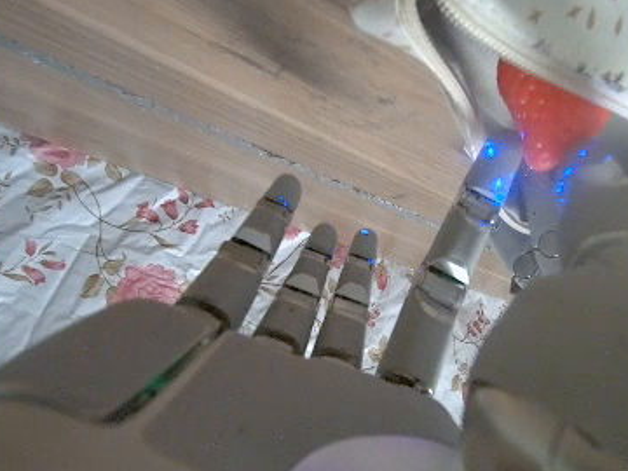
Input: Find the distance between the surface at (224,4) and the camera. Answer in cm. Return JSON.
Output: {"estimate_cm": 17.9}
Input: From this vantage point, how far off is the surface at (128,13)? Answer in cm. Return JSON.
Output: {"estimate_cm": 20.9}
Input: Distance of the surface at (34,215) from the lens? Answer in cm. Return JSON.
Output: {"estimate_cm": 50.8}
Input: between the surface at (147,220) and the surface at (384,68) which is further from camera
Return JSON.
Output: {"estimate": "surface at (147,220)"}
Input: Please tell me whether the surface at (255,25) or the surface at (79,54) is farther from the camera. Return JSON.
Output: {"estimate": "surface at (79,54)"}
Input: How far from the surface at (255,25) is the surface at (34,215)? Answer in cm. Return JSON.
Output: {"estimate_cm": 43.9}
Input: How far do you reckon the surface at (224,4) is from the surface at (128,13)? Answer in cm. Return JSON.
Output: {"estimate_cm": 5.8}
